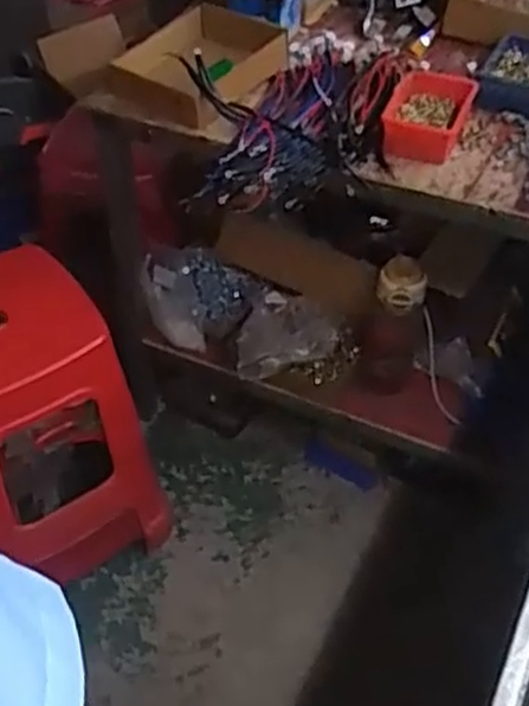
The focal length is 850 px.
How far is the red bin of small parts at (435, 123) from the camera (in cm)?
113.2
